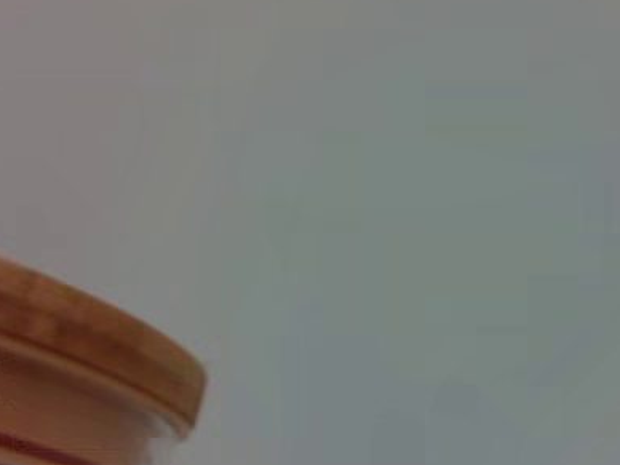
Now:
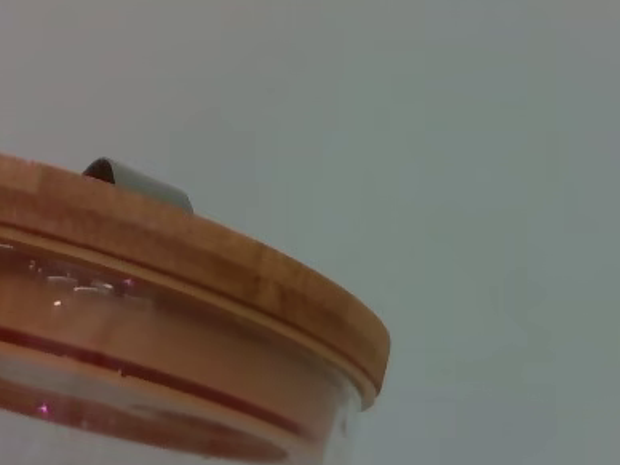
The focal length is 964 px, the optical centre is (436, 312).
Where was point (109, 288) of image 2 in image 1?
out of view
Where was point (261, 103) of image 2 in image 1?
[105, 113]
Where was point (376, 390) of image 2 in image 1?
[188, 423]
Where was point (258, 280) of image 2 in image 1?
[28, 309]
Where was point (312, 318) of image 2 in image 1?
[97, 350]
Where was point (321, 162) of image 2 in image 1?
[168, 176]
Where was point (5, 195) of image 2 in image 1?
out of view
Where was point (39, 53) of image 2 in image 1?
out of view
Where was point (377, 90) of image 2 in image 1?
[228, 103]
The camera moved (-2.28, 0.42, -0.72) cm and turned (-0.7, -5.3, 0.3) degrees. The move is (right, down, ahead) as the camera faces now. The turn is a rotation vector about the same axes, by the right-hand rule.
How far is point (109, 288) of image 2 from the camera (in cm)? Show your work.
In image 1: out of view, so can't triangulate
Depth by eye: about 18.5 cm
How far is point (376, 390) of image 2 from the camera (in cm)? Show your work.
In image 1: (188, 423)
Lens distortion: small
Without the rotation = (188, 423) rotated by (0.7, 5.3, -0.3) degrees = (282, 410)
Shift in x = 282 - 376 = -94 px
Pixels from centre = 282 - 436 = -154 px
Depth = (focal length * move right - pixels from centre * move ahead) / shift = (964 * (-2.28) - (-154) * (-0.72)) / (-94) = (-2197.92 - 110.88) / (-94) = -2308.8 / (-94) = 24.6 cm
